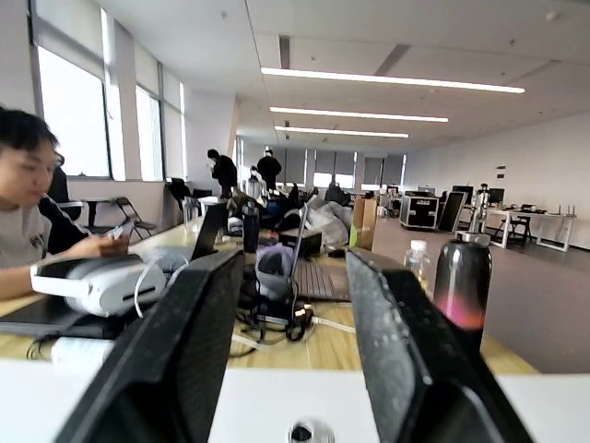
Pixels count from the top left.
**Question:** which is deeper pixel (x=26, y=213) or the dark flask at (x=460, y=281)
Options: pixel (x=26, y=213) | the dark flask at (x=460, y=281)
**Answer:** pixel (x=26, y=213)

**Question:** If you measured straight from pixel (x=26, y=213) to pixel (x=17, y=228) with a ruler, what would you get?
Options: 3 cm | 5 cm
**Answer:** 5 cm

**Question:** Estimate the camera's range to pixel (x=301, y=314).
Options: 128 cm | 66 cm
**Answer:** 66 cm

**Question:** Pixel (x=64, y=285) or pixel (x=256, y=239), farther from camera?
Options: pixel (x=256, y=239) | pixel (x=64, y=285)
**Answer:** pixel (x=256, y=239)

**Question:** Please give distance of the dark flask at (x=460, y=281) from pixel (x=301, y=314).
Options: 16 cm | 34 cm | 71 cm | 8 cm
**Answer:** 34 cm

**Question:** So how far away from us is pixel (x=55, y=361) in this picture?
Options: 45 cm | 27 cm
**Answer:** 45 cm

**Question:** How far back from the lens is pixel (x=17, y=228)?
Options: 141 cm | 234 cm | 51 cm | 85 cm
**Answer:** 85 cm

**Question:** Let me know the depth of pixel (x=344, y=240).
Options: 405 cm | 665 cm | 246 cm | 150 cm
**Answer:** 150 cm

